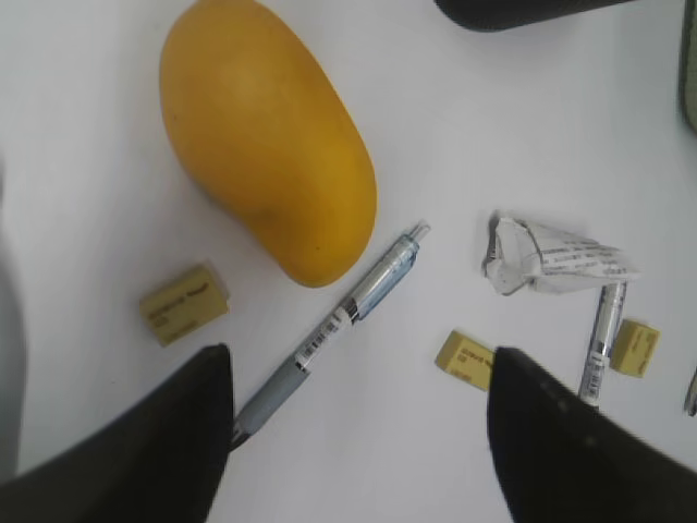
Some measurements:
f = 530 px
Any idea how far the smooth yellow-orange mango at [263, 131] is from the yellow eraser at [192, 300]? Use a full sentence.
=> The segment joining the smooth yellow-orange mango at [263, 131] and the yellow eraser at [192, 300] has a length of 8.7 cm.
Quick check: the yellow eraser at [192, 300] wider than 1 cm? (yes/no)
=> Yes.
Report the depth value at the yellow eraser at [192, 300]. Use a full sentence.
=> Measured from the camera, the yellow eraser at [192, 300] is 23.6 cm away.
